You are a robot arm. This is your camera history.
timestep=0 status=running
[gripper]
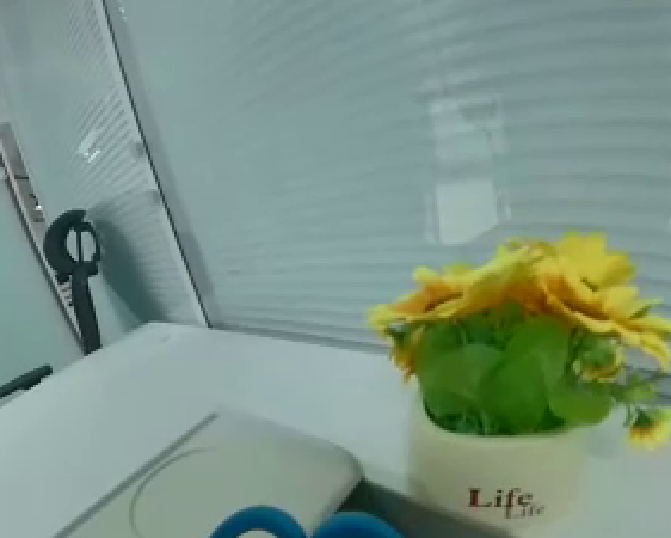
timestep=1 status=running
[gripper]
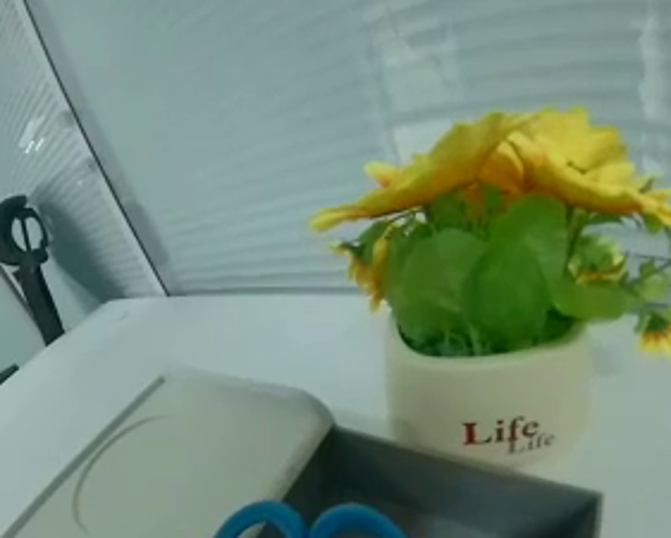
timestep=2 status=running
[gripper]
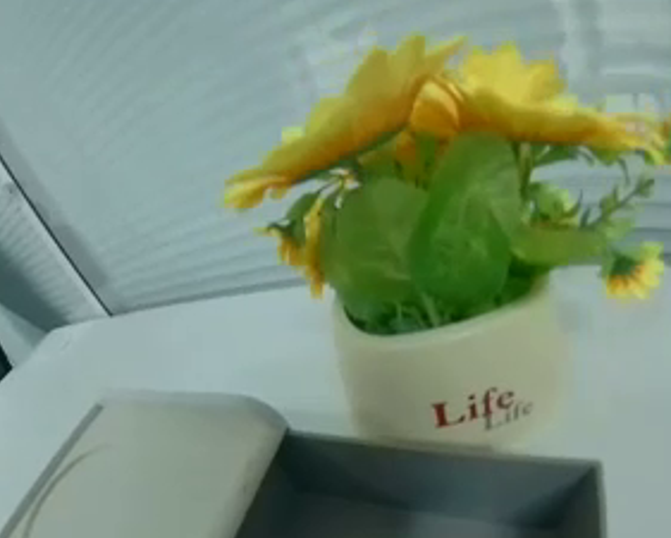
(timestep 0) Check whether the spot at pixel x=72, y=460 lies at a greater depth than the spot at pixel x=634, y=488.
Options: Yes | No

Yes

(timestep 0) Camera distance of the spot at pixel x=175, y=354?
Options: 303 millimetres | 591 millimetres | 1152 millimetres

591 millimetres

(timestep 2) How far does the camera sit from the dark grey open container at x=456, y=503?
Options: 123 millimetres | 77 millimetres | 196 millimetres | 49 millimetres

123 millimetres

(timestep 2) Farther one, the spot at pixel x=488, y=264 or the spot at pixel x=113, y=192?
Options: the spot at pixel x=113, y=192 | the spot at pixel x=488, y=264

the spot at pixel x=113, y=192

